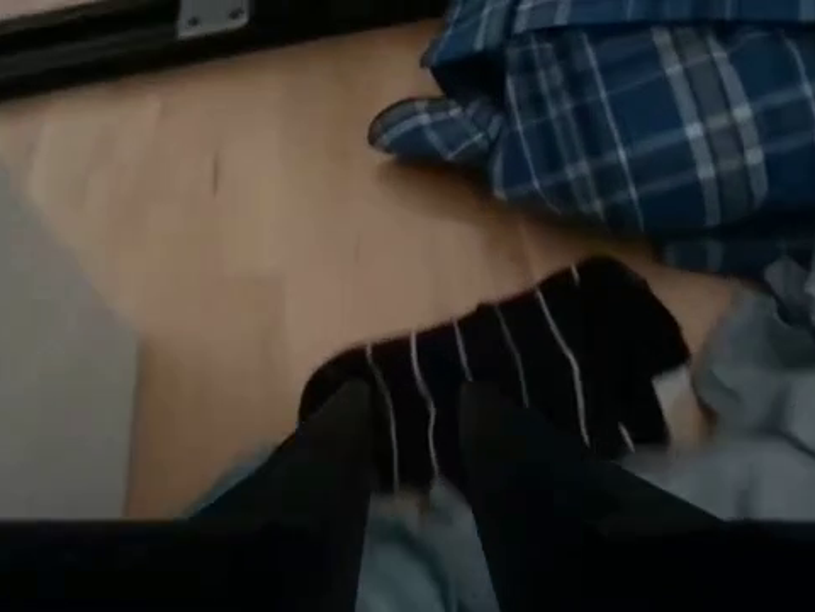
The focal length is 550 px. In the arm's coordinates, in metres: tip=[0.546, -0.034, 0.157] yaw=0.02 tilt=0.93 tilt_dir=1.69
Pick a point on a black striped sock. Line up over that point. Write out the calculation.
Black striped sock: pixel (533, 357)
Where the gripper would land: (438, 534)
Offset right in the image ≈ 0.046 m
Offset up in the image ≈ 0.071 m
Image right, in the arm's axes = (cos(yaw), sin(yaw)) = (cos(0.02), sin(0.02)) = (1.000, 0.020)
Image up, in the arm's axes = (-sin(yaw), cos(yaw)) = (-0.020, 1.000)
Move = offset right × image right + offset up × image up = 0.046 × (1.000, 0.020) + 0.071 × (-0.020, 1.000) = (0.045, 0.072) m
New position = tip + move = (0.546, -0.034) + (0.045, 0.072) = (0.591, 0.038) m
Distance to move = √(0.045² + 0.072²) = 0.085 m
Lined up to begin with (within 0.02 m)? 0.085 ≥ 0.02, so no
